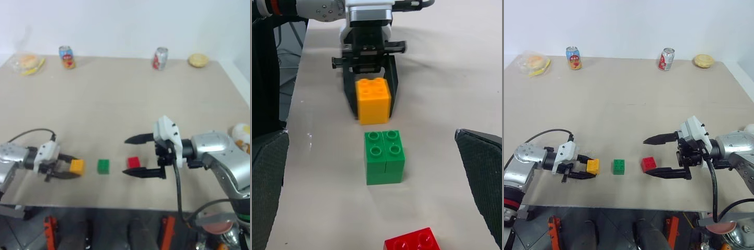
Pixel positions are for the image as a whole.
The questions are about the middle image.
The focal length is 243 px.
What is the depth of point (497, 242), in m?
0.07
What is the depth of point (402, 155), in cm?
18.5
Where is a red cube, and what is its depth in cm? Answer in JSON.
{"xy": [411, 249], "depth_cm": 13.8}
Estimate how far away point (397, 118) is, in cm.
25.6
